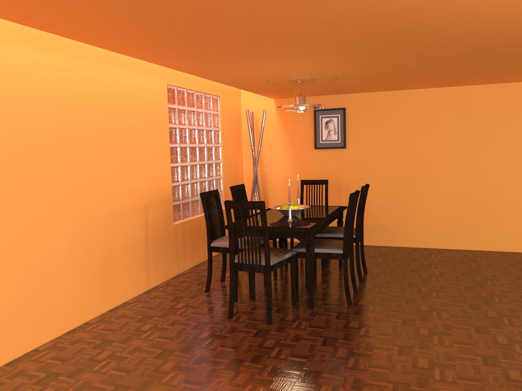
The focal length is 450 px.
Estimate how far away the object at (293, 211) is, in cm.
371.3
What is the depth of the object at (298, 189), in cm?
396.3
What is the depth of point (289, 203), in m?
3.406
